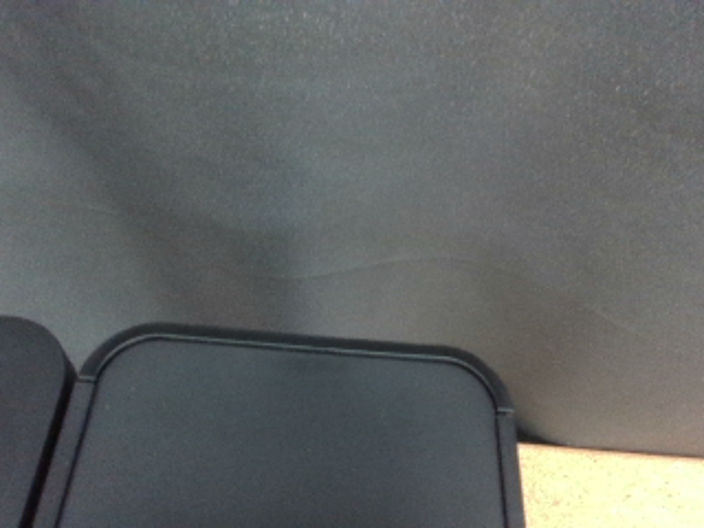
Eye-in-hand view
Query: Is the gap between the camera and point column 678, row 141 smaller than 100 mm? (yes/no)
Result: no
Query: Figure out whether point column 394, row 95 or point column 603, row 403 is nearer the camera.
Result: Point column 394, row 95 sits closer.
Query: Quick one: depth of point column 680, row 419?
Result: That's 435 mm.
Query: Point column 500, row 350 closer than point column 592, row 469? (yes/no)
Result: yes
Query: Could you estimate how far point column 141, row 291 is from the camera?
Result: Approximately 385 mm.
Query: What's the distance between point column 678, row 141 and point column 500, row 350?
Result: It's about 197 mm.
